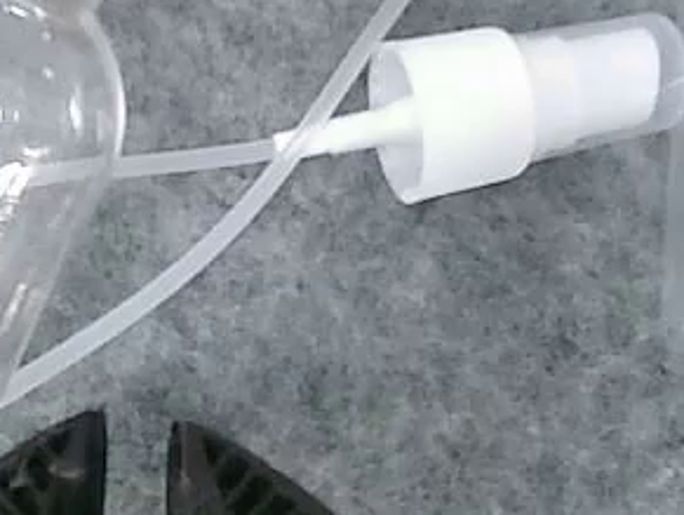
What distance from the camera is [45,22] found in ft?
0.499

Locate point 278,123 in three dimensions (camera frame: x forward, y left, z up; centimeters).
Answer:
(16.0, 1.0, 2.0)

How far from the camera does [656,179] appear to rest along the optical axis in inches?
6.90

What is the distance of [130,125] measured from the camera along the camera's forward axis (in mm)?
153

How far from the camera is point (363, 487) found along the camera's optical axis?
152 millimetres

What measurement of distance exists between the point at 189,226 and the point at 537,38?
0.057 meters

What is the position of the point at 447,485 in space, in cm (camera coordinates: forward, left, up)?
(15.5, -1.5, -3.3)

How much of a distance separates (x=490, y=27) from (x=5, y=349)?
0.090 meters

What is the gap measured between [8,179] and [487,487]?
0.082m

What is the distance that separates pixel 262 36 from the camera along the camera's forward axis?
0.162 m

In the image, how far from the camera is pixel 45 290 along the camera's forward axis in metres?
0.144

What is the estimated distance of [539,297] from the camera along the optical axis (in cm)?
16.5

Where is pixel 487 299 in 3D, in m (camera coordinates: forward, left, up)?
(0.163, -0.022, -0.006)

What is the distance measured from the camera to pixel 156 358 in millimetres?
147

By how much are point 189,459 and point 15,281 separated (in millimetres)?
40

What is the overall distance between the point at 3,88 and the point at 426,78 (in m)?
0.060

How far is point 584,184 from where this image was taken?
0.562 ft

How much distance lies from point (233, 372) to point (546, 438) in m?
0.048
